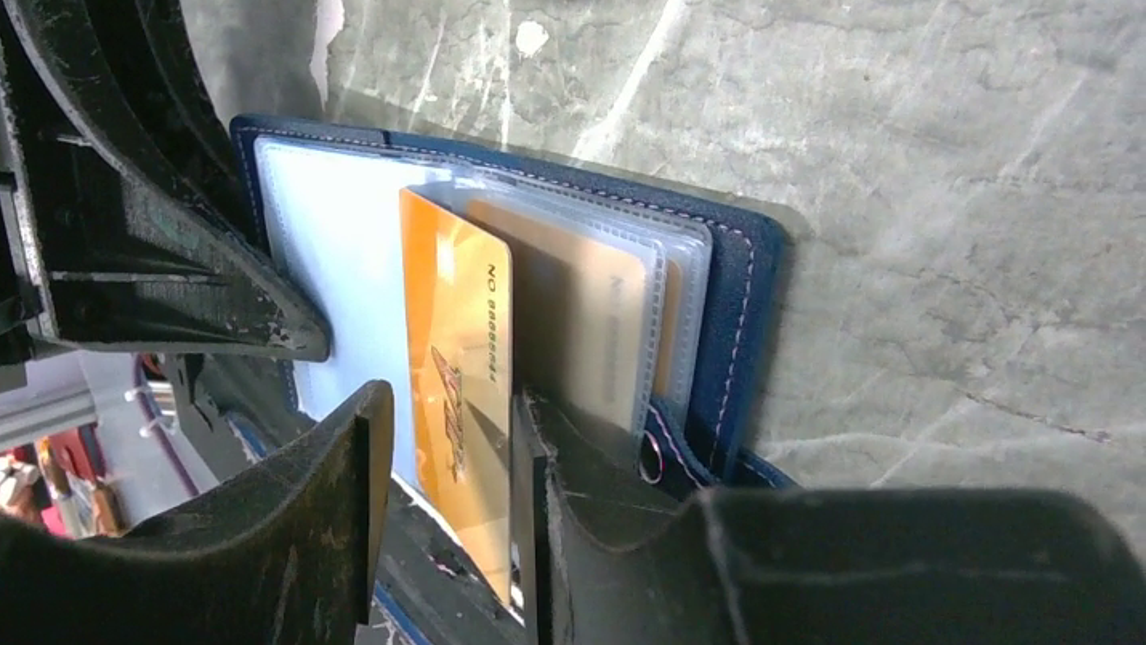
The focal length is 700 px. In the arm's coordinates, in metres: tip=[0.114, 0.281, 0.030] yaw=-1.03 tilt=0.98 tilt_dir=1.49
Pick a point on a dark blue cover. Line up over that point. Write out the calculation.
Dark blue cover: pixel (747, 233)
Where the gripper would land: (479, 391)
Error right in the image ≈ 0.050 m
Error up in the image ≈ 0.043 m
Image right, in the arm's axes = (cos(yaw), sin(yaw)) = (cos(-1.03), sin(-1.03)) = (0.515, -0.857)
Image up, in the arm's axes = (-sin(yaw), cos(yaw)) = (0.857, 0.515)
Move = error right · image right + error up · image up = 0.050 · (0.515, -0.857) + 0.043 · (0.857, 0.515) = (0.063, -0.021) m
Goal = tip + move = (0.114, 0.281) + (0.063, -0.021) = (0.177, 0.260) m
Distance to move = √(0.063² + (-0.021)²) = 0.066 m
Lined up already (within 0.02 m)? 0.066 ≥ 0.02, so no
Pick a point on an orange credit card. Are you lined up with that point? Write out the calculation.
Orange credit card: pixel (459, 281)
Where the gripper would land: (479, 391)
Error right in the image ≈ -0.005 m
Error up in the image ≈ 0.025 m
Image right, in the arm's axes = (cos(yaw), sin(yaw)) = (cos(-1.03), sin(-1.03)) = (0.515, -0.857)
Image up, in the arm's axes = (-sin(yaw), cos(yaw)) = (0.857, 0.515)
Move = error right · image right + error up · image up = -0.005 · (0.515, -0.857) + 0.025 · (0.857, 0.515) = (0.019, 0.017) m
Goal = tip + move = (0.114, 0.281) + (0.019, 0.017) = (0.133, 0.298) m
Distance to move = √(0.019² + 0.017²) = 0.025 m
Lined up (within 0.02 m)? 0.025 ≥ 0.02, so no
